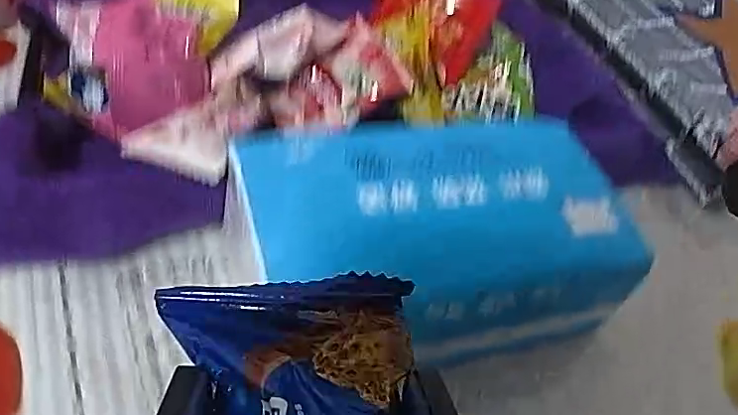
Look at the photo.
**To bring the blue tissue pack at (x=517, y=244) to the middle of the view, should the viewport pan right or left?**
right

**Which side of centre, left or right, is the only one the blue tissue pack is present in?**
right

